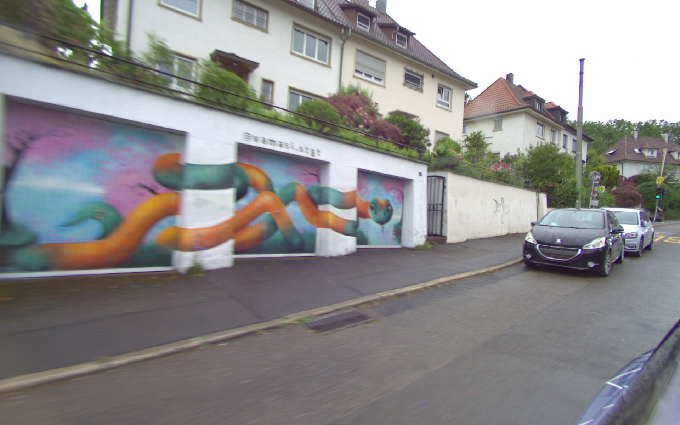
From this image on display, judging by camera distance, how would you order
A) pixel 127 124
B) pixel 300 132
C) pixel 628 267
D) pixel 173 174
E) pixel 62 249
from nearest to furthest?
pixel 62 249 < pixel 127 124 < pixel 173 174 < pixel 300 132 < pixel 628 267

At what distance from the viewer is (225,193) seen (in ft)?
21.3

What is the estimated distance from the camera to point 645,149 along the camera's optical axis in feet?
180

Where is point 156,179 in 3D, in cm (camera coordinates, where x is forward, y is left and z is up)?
(607, 310, 48)

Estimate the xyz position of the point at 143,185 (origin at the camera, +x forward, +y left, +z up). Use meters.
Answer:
(5.92, 3.24, 0.38)

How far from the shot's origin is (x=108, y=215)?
563cm

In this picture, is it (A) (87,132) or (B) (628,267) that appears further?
(B) (628,267)

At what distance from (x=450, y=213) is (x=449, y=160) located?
1.78 m

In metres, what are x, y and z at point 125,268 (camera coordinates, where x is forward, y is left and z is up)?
(5.80, 3.47, -0.95)

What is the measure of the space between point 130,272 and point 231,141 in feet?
9.09

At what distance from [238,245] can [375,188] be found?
14.0 ft

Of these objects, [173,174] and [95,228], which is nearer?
[95,228]

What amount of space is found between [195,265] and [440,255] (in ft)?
19.7

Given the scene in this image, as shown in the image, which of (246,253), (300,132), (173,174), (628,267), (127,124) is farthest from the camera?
(628,267)

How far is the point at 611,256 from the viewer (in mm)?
7803

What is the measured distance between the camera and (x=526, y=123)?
29.3 m

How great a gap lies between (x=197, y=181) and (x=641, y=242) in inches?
495

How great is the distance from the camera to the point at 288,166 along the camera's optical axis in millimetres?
7851

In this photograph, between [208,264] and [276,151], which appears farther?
[276,151]

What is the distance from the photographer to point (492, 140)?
103 feet

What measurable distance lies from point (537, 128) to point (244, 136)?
31002mm

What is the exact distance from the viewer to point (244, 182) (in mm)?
7140

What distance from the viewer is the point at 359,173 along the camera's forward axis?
366 inches
